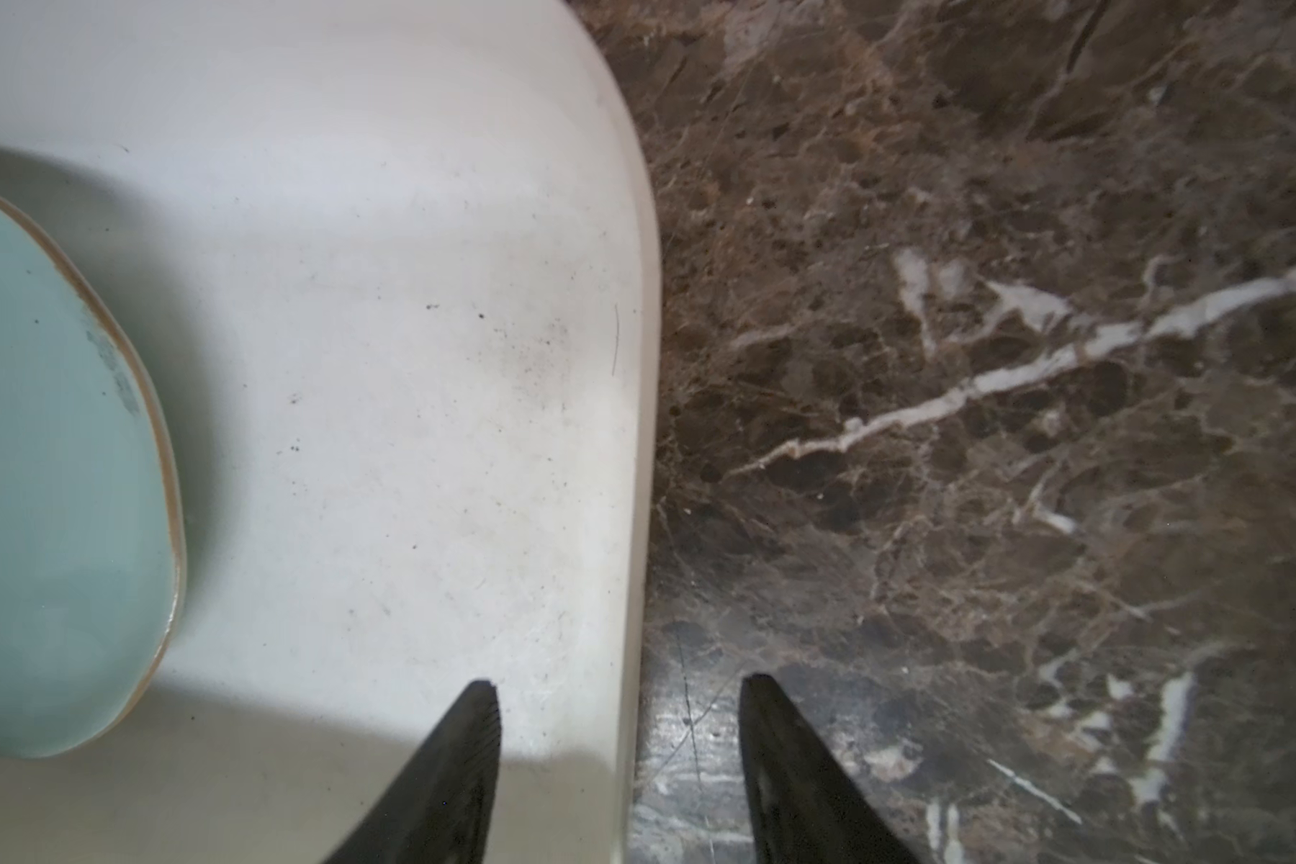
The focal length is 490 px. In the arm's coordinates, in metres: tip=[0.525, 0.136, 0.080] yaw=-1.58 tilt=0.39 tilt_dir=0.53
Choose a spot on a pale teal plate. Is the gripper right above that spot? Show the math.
Pale teal plate: pixel (57, 535)
Where the gripper would land: (655, 571)
Gap right in the picture ≈ -0.223 m
Gap up in the picture ≈ 0.001 m
Picture right, in the arm's axes = (cos(yaw), sin(yaw)) = (cos(-1.58), sin(-1.58)) = (-0.009, -1.000)
Picture up, in the arm's axes = (-sin(yaw), cos(yaw)) = (1.000, -0.009)
Move = gap right × picture right + gap up × picture up = -0.223 × (-0.009, -1.000) + 0.001 × (1.000, -0.009) = (0.003, 0.223) m
Goal = tip + move = (0.525, 0.136) + (0.003, 0.223) = (0.528, 0.359) m
Length of the move = √(0.003² + 0.223²) = 0.223 m
Lined up (within 0.02 m)? 0.223 ≥ 0.02, so no
